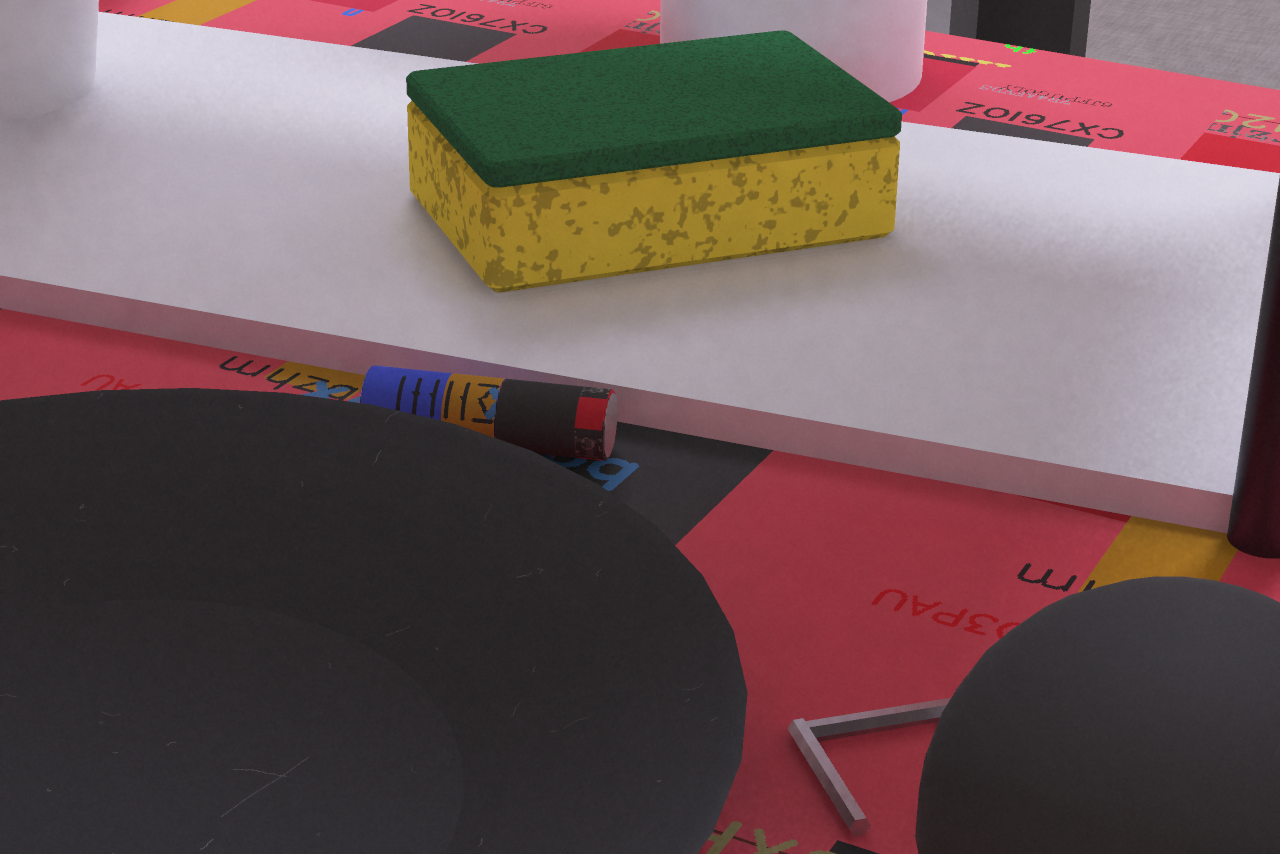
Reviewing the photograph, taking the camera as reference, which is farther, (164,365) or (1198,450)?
(164,365)

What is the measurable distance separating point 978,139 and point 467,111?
0.149 m

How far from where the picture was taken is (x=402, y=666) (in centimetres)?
39.9

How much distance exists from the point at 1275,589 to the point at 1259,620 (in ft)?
0.458

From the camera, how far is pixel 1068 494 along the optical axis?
460 mm

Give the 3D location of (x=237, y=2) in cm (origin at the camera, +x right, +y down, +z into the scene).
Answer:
(-12.5, -13.2, 73.9)

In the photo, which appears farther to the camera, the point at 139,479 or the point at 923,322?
the point at 923,322

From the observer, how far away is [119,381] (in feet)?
1.649

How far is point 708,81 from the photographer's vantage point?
0.558 metres

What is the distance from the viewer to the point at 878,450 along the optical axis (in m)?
0.470

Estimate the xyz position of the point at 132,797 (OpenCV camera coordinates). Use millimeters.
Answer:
(-78, 57, 366)

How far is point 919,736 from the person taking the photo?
390mm

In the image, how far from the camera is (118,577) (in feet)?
1.378

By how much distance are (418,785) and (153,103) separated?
1.026 ft

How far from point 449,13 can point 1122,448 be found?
335 mm

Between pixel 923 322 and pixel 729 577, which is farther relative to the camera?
pixel 923 322

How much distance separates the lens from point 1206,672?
289 mm

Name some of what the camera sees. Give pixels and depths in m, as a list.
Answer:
- battery (504, 408): 0.468 m
